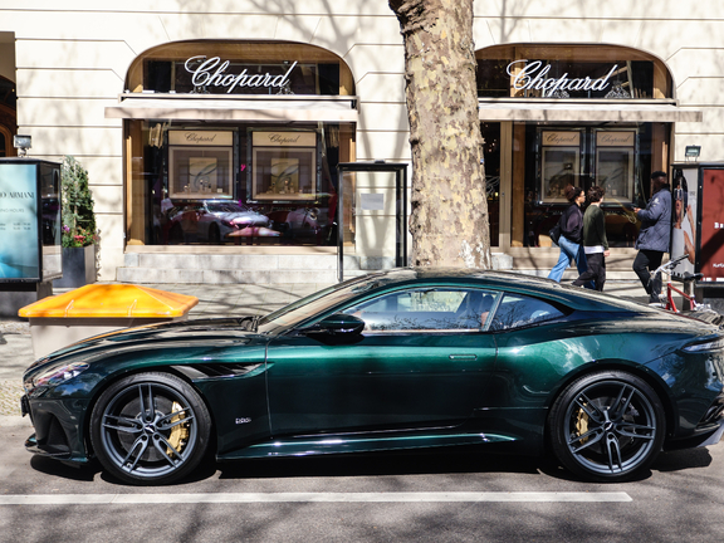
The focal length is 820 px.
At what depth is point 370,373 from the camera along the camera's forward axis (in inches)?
186

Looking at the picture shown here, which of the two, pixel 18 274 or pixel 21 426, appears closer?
pixel 21 426

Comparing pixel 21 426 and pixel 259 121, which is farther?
pixel 259 121

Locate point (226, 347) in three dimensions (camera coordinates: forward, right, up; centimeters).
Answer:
(480, -79, -44)

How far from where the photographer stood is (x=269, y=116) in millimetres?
14553

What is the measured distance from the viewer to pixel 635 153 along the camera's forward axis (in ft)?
49.9

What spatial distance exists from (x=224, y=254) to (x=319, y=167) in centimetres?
235

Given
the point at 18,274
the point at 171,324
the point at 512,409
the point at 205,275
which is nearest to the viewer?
the point at 512,409

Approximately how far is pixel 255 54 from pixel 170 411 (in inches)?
446

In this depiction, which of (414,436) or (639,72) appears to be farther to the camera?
(639,72)

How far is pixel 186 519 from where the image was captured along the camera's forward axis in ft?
13.9

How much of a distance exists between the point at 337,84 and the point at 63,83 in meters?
4.87

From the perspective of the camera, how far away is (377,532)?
4070mm

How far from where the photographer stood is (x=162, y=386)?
4707 mm

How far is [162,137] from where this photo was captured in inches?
588

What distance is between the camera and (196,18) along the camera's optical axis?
14724 millimetres

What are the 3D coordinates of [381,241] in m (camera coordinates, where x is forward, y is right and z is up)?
(11.40, 0.27, 0.41)

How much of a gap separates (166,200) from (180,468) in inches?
430

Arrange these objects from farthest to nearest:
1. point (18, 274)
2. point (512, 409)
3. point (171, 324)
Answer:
1. point (18, 274)
2. point (171, 324)
3. point (512, 409)

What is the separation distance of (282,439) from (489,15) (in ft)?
38.9

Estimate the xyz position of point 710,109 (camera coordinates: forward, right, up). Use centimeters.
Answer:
(1483, 635, 294)

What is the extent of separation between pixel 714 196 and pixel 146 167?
970 cm

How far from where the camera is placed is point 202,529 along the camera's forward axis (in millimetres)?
4096
